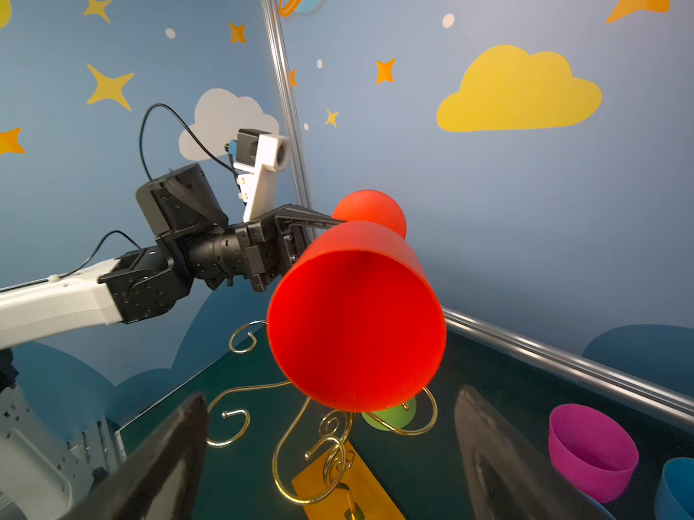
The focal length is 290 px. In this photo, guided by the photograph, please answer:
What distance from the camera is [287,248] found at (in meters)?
0.291

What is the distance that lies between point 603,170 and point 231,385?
0.874 m

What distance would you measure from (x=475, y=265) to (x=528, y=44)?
1.349 ft

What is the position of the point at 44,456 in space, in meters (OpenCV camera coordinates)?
(-0.395, 0.238, 0.369)

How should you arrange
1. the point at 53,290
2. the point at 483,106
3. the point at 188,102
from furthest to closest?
the point at 188,102 → the point at 483,106 → the point at 53,290

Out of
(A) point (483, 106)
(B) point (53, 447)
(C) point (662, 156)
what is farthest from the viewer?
(A) point (483, 106)

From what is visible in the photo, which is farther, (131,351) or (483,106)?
(131,351)

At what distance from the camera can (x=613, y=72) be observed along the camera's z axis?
0.431 m

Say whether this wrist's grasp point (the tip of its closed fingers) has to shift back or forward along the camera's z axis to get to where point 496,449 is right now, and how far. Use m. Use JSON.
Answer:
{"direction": "back", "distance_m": 0.017}

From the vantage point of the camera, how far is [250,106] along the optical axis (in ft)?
2.647

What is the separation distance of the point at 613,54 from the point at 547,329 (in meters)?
0.482

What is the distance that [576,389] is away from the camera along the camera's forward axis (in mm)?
647

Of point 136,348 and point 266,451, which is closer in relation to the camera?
point 266,451

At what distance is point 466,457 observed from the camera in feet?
0.316

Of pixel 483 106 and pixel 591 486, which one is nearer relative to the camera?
pixel 591 486

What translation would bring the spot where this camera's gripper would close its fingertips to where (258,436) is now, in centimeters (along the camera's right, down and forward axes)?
(-18.4, 30.5, 53.8)

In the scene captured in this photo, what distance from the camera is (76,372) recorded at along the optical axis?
2.137 ft

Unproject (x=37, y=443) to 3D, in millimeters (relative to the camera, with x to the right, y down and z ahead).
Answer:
(-398, 221, 363)

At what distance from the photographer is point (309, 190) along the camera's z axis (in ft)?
3.259

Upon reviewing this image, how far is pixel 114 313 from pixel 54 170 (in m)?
0.469

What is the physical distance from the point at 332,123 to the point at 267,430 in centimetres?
73.4

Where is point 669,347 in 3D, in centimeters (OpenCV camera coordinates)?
(54.1, 13.7, 54.7)

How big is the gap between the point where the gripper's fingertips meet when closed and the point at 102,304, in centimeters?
33.0

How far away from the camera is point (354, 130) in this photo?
76.4 cm

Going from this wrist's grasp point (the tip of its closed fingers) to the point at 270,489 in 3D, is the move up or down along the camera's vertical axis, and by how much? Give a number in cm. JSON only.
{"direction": "down", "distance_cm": 34.3}

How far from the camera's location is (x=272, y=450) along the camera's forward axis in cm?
60.7

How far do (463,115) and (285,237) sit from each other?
0.481 m
